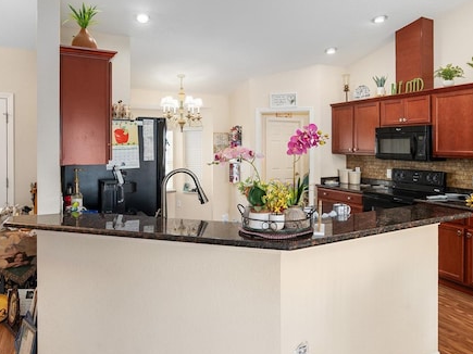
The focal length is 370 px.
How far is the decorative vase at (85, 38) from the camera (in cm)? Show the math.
Edge pixels: (71, 44), (97, 44)
Physical size ~ 17.3 cm
Apparent size = 97 - 71 = 26 px
Depth = focal length * physical size / apparent size = 370 * 17.3 / 26 = 246.2 cm
